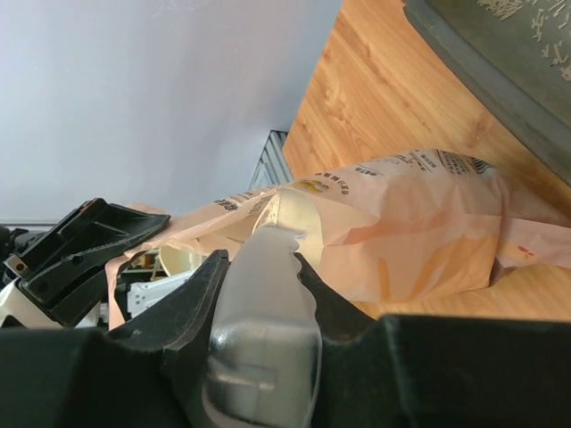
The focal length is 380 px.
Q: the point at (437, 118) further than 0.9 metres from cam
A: No
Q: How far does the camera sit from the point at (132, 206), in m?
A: 0.347 metres.
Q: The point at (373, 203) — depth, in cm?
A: Maybe 21.7 centimetres.
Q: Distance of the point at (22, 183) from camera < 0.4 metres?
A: No
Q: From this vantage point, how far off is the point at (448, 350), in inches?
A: Approximately 1.4 inches.
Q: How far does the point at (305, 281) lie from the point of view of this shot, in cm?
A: Maybe 10.9 centimetres.
